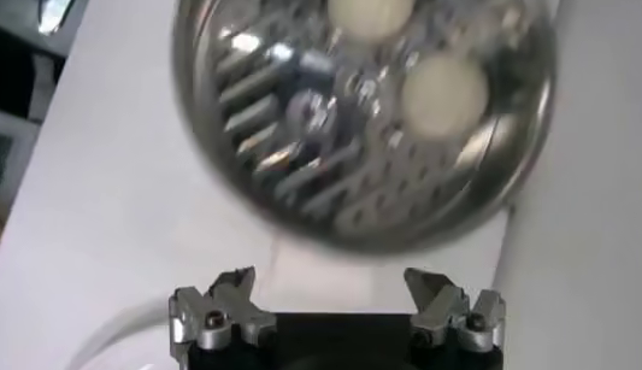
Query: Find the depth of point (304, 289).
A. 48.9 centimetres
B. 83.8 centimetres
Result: A.
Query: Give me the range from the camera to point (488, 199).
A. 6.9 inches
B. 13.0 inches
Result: B.
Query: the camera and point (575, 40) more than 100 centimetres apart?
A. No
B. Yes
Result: A.
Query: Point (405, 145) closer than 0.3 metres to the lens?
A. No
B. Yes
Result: A.
